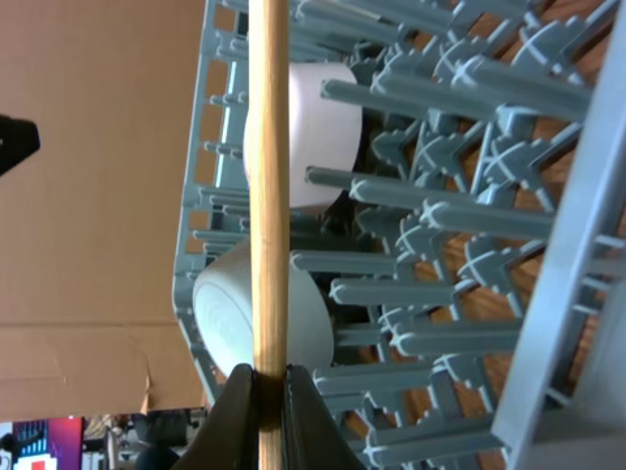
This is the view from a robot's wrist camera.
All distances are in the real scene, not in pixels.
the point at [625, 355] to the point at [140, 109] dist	58 cm
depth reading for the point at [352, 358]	31 cm
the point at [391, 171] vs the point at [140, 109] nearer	The point at [391, 171]
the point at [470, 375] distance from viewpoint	23 cm
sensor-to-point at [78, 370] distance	60 cm
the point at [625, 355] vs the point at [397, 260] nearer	The point at [625, 355]
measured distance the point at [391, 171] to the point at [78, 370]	56 cm
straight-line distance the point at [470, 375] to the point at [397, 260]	9 cm
